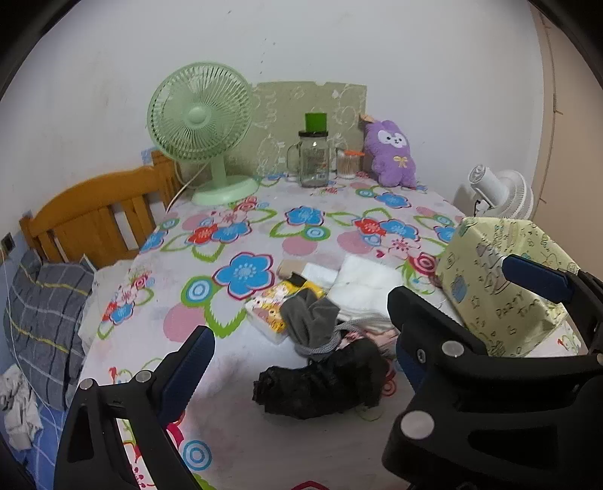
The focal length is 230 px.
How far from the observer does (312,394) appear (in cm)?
15.3

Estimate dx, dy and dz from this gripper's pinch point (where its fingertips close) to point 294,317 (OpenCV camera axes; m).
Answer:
(-0.007, 0.010, 0.059)

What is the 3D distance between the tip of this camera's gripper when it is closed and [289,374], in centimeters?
5.9

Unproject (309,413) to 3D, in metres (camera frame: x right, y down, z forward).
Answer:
(0.004, 0.111, 0.147)

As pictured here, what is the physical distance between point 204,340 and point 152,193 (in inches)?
27.69

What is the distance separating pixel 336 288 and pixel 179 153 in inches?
15.83

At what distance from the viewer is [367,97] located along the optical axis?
53.9 cm

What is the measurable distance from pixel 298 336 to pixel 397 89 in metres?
0.743

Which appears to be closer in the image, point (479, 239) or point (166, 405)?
point (166, 405)

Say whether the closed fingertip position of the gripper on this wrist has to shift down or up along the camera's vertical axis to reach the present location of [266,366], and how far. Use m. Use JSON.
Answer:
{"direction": "down", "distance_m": 0.061}

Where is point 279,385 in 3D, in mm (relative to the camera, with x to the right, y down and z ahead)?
(-18, 88, 151)

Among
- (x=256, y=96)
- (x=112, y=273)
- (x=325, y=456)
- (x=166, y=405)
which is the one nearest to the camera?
(x=166, y=405)

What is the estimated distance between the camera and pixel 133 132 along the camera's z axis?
467 millimetres

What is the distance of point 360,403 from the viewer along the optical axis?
155 mm

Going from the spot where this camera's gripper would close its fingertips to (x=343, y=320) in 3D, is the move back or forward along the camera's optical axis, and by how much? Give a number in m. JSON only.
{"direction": "forward", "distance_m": 0.071}

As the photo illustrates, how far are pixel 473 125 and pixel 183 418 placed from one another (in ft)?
3.641

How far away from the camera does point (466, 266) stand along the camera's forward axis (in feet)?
0.698

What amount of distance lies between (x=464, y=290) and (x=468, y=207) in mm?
872

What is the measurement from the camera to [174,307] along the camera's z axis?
10.02 inches

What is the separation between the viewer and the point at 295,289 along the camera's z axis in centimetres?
24.8

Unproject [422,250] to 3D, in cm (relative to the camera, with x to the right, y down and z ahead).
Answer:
(18.9, -2.1, 33.7)

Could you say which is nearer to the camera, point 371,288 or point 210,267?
point 371,288

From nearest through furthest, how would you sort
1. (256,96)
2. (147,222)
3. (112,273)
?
1. (112,273)
2. (256,96)
3. (147,222)

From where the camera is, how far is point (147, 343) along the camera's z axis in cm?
20.9

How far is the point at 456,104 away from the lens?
547mm

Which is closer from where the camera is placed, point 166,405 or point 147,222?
point 166,405

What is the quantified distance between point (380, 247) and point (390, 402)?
234 millimetres
